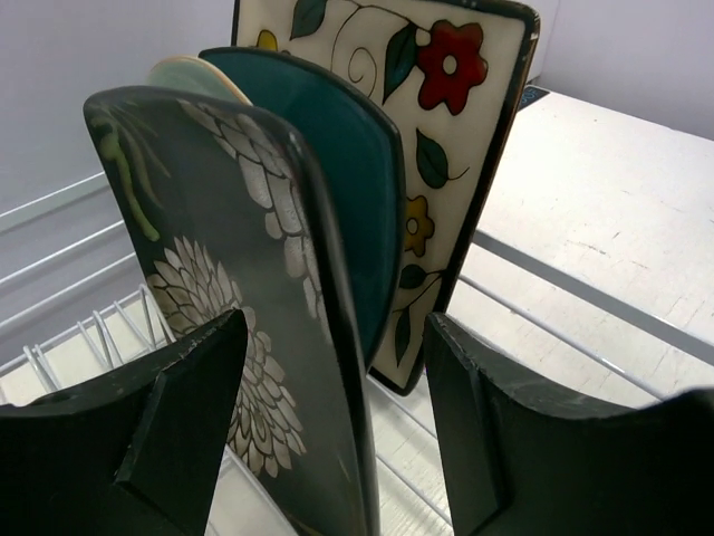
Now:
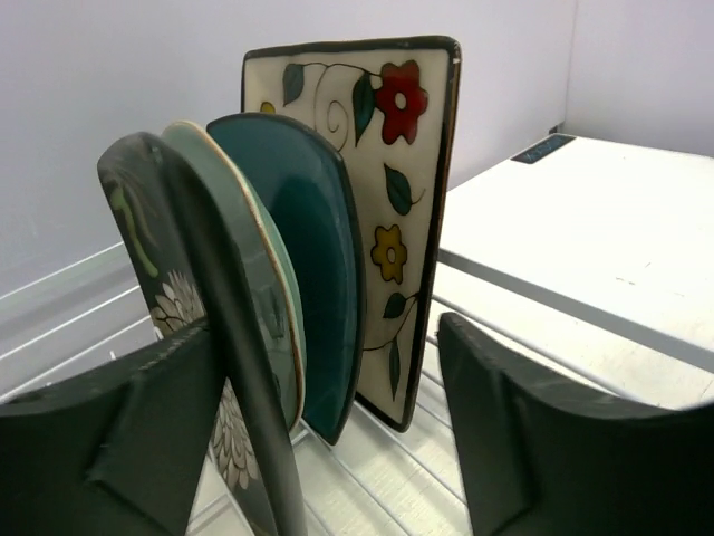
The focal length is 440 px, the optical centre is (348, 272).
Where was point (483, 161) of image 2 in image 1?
hidden
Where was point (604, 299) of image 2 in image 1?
[579, 268]
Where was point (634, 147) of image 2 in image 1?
[606, 111]
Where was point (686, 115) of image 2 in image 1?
[656, 84]
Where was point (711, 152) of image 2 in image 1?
[670, 123]
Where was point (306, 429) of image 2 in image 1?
hidden
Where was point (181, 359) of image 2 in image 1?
on the gripper
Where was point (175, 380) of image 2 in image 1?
on the gripper
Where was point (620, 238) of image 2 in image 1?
[594, 206]
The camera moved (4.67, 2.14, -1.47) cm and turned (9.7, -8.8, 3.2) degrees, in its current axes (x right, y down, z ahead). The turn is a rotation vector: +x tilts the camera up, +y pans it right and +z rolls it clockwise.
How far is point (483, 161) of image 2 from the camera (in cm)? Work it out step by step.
Same point in image 1: hidden, so can't triangulate
Estimated depth ≈ 58.2 cm
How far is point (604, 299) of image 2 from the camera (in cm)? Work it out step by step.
Same point in image 1: (579, 268)
Lens distortion: small
Corrected for the turn = (579, 268) rotated by (-9.7, 8.8, -3.2) degrees = (678, 330)
Shift in x = 678 − 604 = 74 px
Pixels from centre = 678 − 348 = 330 px
Depth = (focal length × move right − pixels from centre × move ahead) ÷ shift = (440 × 4.67 − 330 × (-1.47)) ÷ 74 = (2054.8 − (-485.1)) ÷ 74 = 2539.9 ÷ 74 = 34.3 cm
